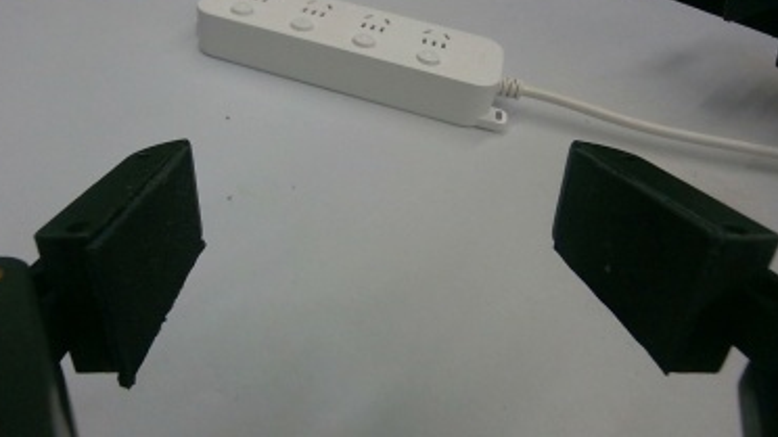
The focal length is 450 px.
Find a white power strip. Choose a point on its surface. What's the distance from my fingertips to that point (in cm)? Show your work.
Where the fingertips would meet: pixel (386, 212), depth ≈ 11.2 cm
White power strip: pixel (392, 59), depth ≈ 27.5 cm
Ahead = object depth - fingertip depth = 27.5 - 11.2 = 16.3 cm
Right of the fingertips ≈ 1.9 cm
Down from the fingertips ≈ -8.3 cm
Straight-line distance = √(ahead² + right² + down²) = √(16.3² + 1.9² + (-8.3)²) = 18.4 cm
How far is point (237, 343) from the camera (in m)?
0.168
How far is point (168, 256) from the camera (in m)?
0.086
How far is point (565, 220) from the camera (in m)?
0.099
